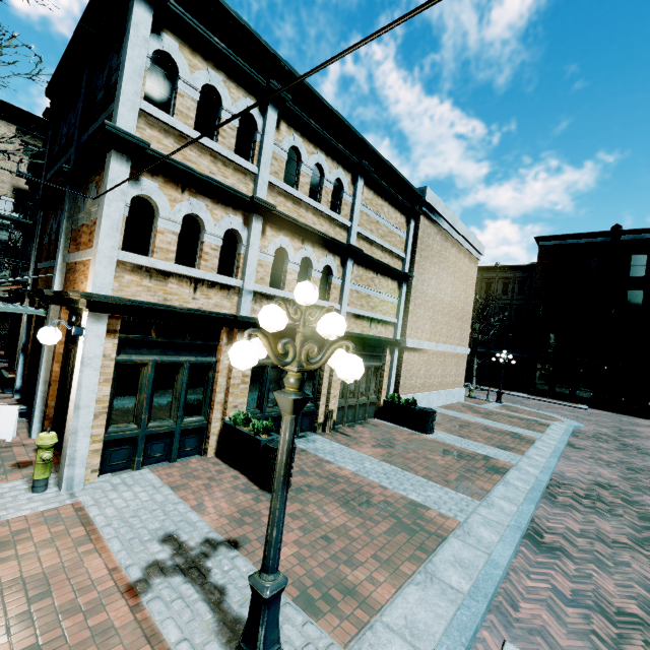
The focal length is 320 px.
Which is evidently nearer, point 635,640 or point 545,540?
point 635,640

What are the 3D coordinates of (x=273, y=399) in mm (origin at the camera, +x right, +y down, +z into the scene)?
(-1492, 2171, 9453)

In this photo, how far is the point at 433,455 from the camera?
32.4 ft

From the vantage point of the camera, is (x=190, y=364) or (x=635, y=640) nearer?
(x=635, y=640)

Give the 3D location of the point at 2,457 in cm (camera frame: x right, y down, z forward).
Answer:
(-638, 262, 643)

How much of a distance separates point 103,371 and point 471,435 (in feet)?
41.4

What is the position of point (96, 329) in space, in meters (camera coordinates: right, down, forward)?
(-3.97, 0.08, 5.65)

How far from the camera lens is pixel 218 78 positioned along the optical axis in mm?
7078

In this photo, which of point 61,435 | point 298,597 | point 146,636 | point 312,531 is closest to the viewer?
point 146,636

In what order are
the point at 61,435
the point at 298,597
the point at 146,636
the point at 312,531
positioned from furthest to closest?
1. the point at 61,435
2. the point at 312,531
3. the point at 298,597
4. the point at 146,636

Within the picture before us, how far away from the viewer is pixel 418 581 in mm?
4488

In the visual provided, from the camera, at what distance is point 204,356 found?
300 inches

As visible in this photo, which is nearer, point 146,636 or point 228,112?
point 146,636

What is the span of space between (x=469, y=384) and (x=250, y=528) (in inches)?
1212

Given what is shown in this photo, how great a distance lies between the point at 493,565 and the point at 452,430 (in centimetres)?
873

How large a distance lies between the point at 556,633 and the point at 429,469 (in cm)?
460

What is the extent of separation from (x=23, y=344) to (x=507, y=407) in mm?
24336

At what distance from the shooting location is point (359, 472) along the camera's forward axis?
785 cm

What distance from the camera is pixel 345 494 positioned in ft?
22.2

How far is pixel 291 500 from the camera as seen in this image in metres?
6.23

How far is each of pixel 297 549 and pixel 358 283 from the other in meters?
8.43

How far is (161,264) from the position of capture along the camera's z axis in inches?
254

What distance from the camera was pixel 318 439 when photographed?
9.92 metres
